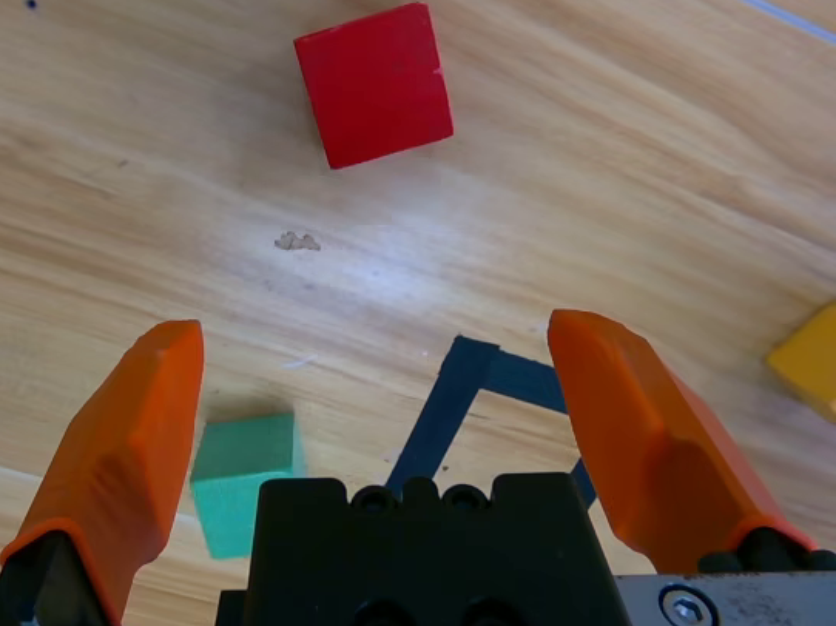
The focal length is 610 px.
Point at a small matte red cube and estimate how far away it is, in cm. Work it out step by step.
Location: (370, 68)
Edge pixels: (359, 20), (397, 152)
Size in pixels = √((397 − 359)² + (152 − 20)²) = 137 px
Real size ≈ 3.9 cm
Depth = focal length × real size / size in pixels = 610 × 3.9 / 137 = 17.4 cm
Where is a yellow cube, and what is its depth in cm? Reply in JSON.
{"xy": [802, 360], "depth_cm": 25.4}
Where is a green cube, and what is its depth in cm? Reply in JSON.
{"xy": [241, 454], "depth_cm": 24.4}
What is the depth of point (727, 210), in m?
0.241
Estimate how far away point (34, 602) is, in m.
0.073
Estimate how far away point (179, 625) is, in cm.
31.5
